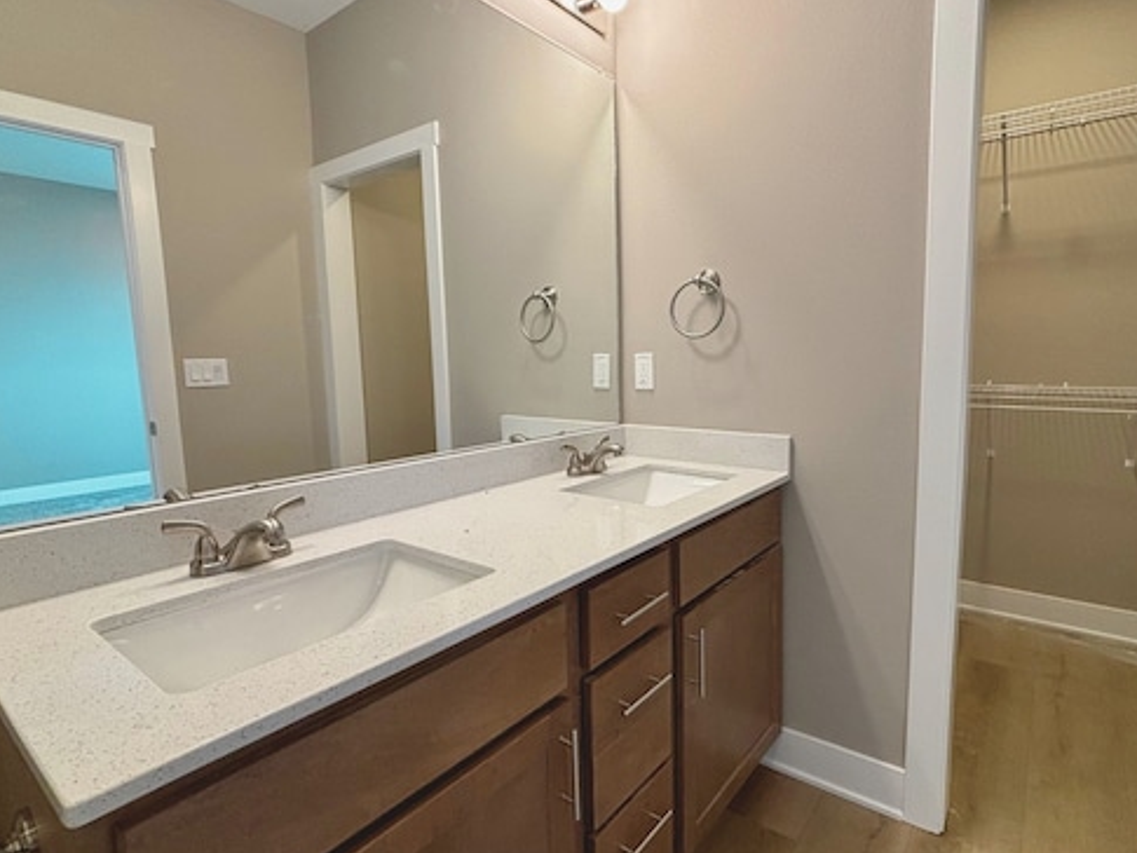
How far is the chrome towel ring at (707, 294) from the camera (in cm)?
170.8
